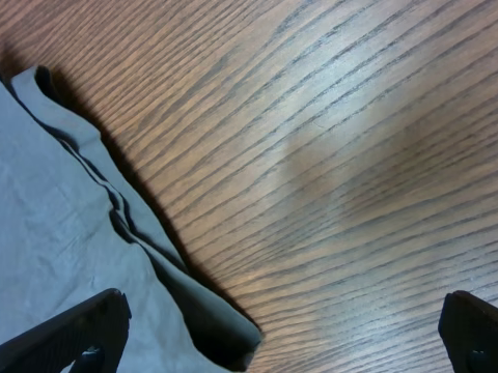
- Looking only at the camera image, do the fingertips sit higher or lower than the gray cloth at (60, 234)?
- Lower.
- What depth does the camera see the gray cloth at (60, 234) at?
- 255 millimetres.
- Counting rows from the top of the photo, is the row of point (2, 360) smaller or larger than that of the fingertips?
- Larger.
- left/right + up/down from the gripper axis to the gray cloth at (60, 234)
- 172 millimetres left, then 69 millimetres down.
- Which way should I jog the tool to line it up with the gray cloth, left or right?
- Left.
